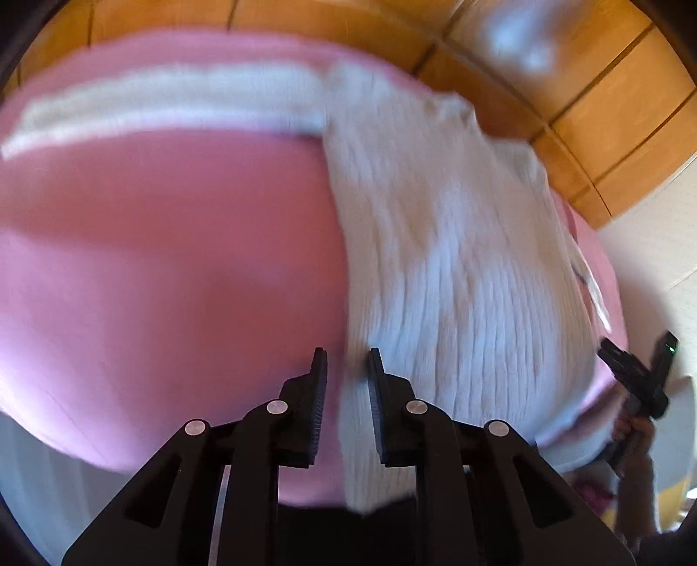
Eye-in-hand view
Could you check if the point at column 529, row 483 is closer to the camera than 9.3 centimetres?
yep

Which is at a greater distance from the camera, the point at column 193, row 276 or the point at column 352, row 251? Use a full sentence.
When the point at column 193, row 276 and the point at column 352, row 251 are compared by camera distance, the farther is the point at column 352, row 251.

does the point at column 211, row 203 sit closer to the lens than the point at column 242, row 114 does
yep

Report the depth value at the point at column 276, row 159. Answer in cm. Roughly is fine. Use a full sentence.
Measured from the camera, the point at column 276, row 159 is 19 centimetres away.

